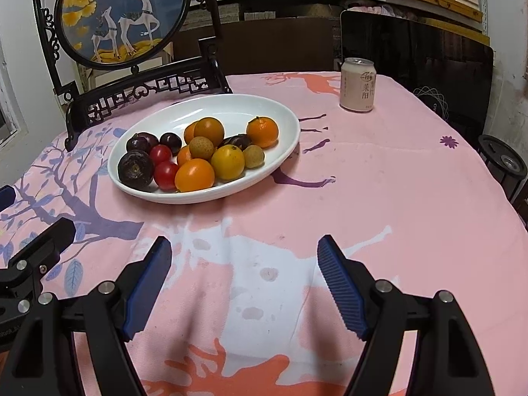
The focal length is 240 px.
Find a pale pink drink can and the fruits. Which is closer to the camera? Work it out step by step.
Pale pink drink can: at (358, 85), depth ≈ 34.5 cm
Fruits: at (196, 153), depth ≈ 23.9 cm
Comparison: 23.9 < 34.5
Closer to the camera: fruits
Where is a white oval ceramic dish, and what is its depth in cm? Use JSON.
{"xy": [249, 107], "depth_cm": 37.3}
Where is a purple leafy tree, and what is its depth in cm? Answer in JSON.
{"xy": [110, 227], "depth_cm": 22.7}
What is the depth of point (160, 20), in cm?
39.7
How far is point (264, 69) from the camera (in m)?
1.10
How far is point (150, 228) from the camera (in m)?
0.22
